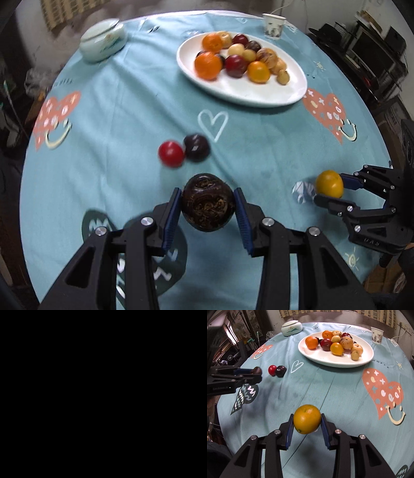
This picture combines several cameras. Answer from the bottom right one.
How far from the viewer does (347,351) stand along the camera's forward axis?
229 mm

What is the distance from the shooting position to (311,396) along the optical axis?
175 millimetres

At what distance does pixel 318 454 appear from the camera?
0.12 meters

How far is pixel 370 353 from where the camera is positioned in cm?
18.4

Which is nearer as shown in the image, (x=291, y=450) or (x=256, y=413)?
(x=291, y=450)

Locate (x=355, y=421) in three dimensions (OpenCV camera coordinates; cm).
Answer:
(8.5, 5.2, 13.3)

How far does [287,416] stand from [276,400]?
5.2cm

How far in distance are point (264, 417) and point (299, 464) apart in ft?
0.43

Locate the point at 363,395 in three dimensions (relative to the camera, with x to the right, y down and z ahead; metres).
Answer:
(0.114, 0.003, 0.153)

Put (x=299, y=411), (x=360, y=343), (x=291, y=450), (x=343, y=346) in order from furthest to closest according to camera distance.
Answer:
(x=360, y=343) > (x=343, y=346) > (x=291, y=450) > (x=299, y=411)

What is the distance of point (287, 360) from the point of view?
252mm

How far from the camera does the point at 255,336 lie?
3.685ft

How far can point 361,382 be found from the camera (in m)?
0.17

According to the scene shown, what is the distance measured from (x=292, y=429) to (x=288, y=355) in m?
0.26

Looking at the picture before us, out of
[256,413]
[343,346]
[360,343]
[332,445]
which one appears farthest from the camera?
[360,343]

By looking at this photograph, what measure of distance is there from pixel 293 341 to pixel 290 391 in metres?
0.29

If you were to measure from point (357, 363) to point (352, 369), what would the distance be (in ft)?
0.12

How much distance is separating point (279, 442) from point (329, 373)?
181 millimetres

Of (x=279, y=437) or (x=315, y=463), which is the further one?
(x=315, y=463)

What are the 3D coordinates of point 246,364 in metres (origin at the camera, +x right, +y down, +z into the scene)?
(-0.339, -0.159, 0.329)

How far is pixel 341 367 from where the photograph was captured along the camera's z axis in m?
0.18

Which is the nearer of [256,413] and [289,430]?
[289,430]

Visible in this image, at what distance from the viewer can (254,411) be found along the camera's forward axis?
0.18 meters
